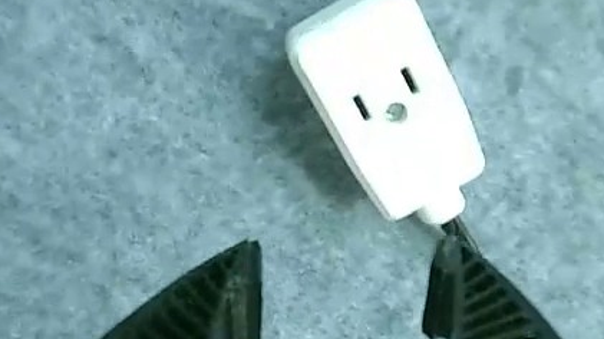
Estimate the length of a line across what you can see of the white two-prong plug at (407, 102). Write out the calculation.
True size: about 2.9 cm
Edge pixels: (336, 140), (453, 78)
Apparent size = sqrt((453 - 336)^2 + (140 - 78)^2) = 132 px
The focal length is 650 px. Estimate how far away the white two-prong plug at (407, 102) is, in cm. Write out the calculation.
Distance = focal length * true size / apparent size = 650 * 2.9 / 132 = 14.3 cm
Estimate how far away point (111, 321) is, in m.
0.170
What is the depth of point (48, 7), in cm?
15.4
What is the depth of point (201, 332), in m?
0.098
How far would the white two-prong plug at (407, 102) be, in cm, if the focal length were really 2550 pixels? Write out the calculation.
Distance = focal length * true size / apparent size = 2550 * 2.9 / 132 = 56.0 cm
